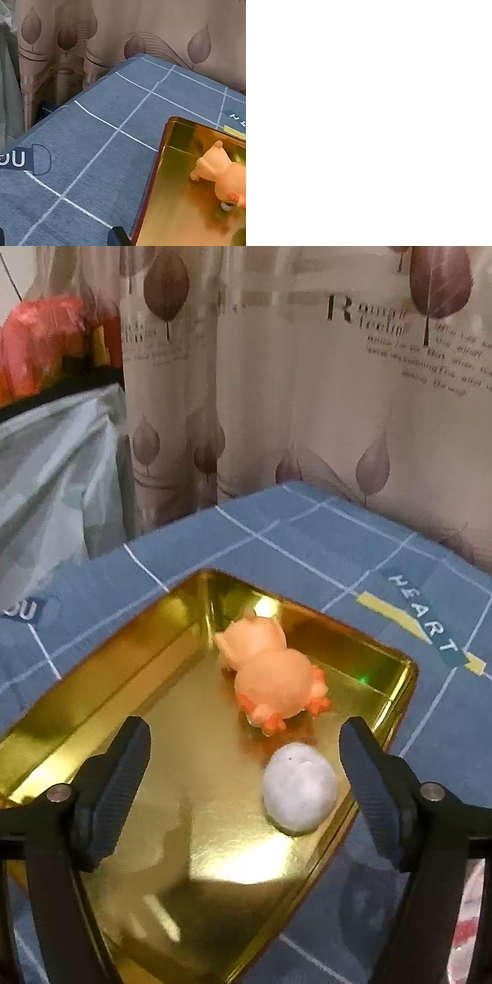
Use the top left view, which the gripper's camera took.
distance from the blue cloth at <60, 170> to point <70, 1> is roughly 19.4 inches
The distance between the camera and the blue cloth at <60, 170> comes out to 10.0 inches.
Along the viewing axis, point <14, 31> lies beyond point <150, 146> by 11.7 inches.
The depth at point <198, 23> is 18.7 inches.
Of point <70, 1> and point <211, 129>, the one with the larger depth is point <70, 1>.
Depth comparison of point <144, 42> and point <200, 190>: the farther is point <144, 42>.
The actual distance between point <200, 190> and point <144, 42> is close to 15.6 inches.
